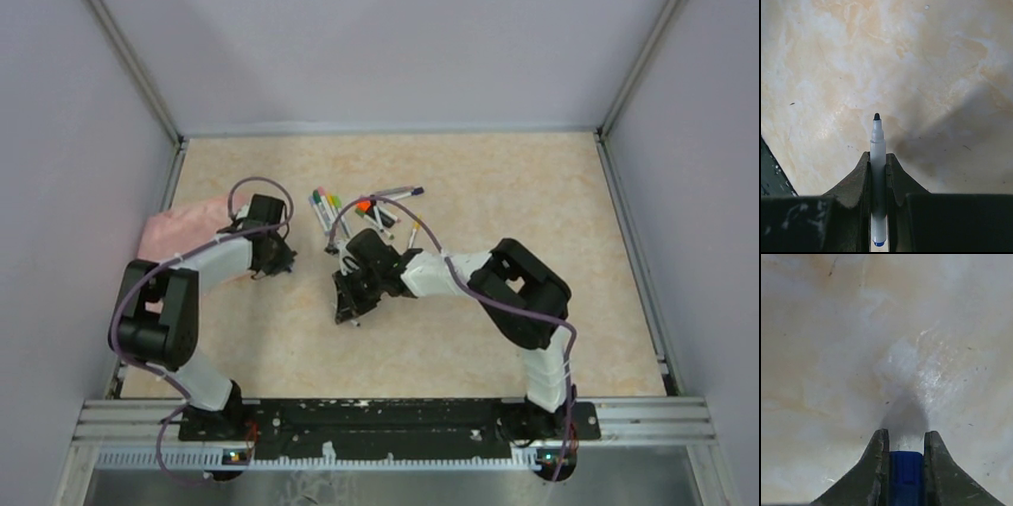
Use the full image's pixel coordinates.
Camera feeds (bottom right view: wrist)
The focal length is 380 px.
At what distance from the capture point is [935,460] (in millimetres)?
108

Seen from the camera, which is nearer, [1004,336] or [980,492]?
[980,492]

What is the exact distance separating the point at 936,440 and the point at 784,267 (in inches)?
3.00

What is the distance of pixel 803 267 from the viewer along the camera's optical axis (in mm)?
125

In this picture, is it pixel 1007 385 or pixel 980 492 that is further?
pixel 1007 385

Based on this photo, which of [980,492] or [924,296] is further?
[924,296]

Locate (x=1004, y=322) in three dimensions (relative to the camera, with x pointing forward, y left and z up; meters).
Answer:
(0.143, -0.045, 0.022)

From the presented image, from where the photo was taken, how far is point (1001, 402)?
0.156m

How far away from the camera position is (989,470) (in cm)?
16.8

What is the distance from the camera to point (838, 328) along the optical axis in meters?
0.134

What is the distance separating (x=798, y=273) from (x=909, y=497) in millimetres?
82

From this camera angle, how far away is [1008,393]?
6.10 inches

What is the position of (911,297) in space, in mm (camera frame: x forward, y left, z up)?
(134, -9, 29)

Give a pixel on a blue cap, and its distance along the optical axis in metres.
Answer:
(905,484), 0.123 metres

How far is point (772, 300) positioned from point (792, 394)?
34mm

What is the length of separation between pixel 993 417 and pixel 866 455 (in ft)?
0.223

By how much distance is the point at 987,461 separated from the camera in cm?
16.6

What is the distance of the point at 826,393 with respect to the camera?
0.143 metres
